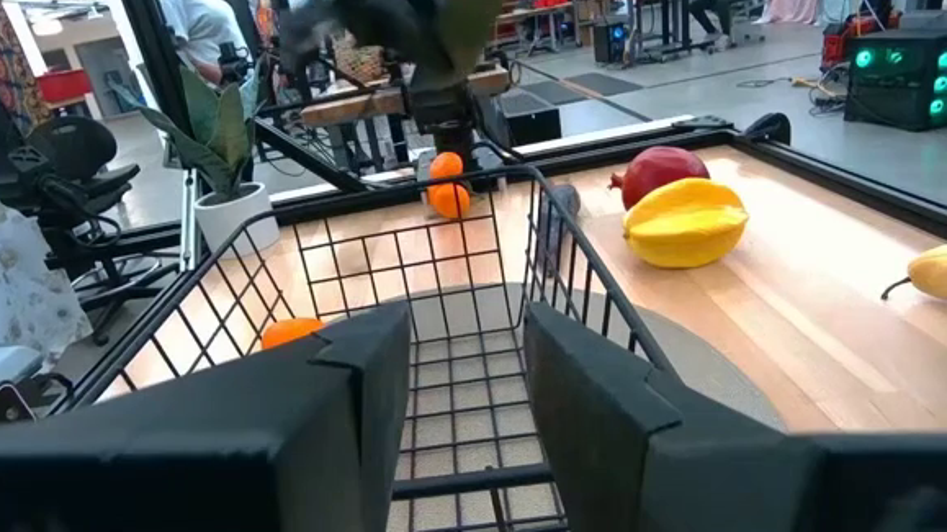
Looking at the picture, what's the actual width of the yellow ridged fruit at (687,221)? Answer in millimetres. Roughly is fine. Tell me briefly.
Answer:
About 94 mm across.
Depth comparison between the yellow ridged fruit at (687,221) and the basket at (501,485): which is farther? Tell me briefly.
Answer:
That would be the yellow ridged fruit.
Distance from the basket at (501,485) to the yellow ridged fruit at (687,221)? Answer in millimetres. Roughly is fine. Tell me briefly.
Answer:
The distance is about 350 mm.
